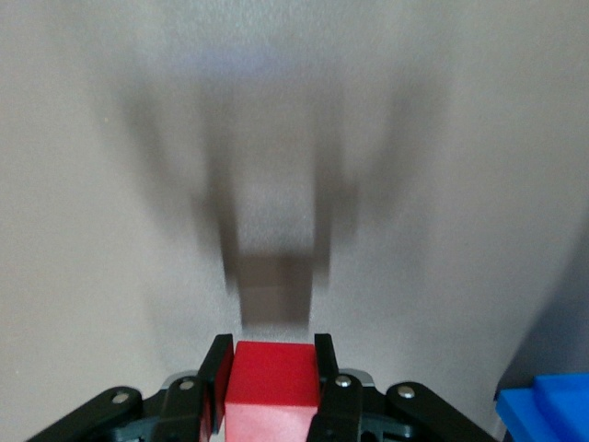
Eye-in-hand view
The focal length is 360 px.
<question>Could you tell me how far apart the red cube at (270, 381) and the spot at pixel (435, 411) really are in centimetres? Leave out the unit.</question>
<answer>6.1</answer>
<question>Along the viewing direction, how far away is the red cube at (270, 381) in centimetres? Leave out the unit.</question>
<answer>13.4</answer>
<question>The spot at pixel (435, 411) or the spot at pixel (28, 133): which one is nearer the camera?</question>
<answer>spot at pixel (435, 411)</answer>
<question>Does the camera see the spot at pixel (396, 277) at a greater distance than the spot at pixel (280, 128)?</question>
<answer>Yes</answer>
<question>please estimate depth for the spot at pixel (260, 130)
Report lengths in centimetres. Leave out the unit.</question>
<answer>14.8</answer>
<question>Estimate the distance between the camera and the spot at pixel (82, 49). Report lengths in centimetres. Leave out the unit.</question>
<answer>13.2</answer>
